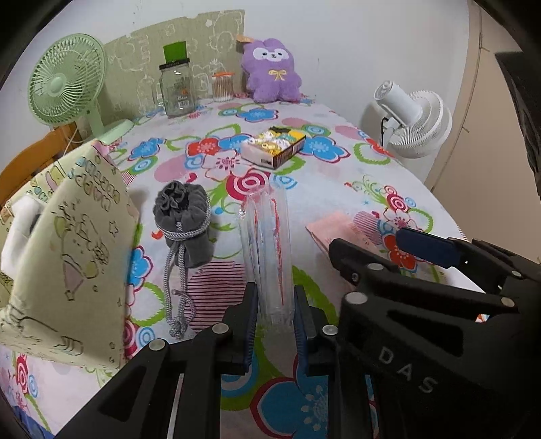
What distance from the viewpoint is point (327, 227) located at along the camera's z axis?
7.00 inches

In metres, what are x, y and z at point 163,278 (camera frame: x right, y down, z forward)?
(-0.086, 0.033, 0.146)

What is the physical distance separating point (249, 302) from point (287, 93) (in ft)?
1.609

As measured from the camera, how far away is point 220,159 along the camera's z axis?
0.249 metres

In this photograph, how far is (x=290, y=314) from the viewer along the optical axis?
120mm

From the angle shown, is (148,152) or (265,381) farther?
(148,152)

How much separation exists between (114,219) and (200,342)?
0.129 m

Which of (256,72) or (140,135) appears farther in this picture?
(256,72)

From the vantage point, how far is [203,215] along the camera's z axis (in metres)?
0.128

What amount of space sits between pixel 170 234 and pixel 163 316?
6.0 centimetres

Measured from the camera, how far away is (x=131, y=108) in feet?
1.375

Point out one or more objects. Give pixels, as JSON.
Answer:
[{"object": "clear plastic sleeve", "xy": [265, 243]}]

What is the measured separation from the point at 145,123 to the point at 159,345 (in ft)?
1.753

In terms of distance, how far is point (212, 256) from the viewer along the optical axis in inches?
6.27

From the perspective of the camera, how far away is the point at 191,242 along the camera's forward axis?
0.133m

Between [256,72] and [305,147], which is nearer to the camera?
[305,147]

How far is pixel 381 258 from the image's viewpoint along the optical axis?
9.3 cm

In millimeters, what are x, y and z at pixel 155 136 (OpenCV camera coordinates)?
(-226, -191, 321)
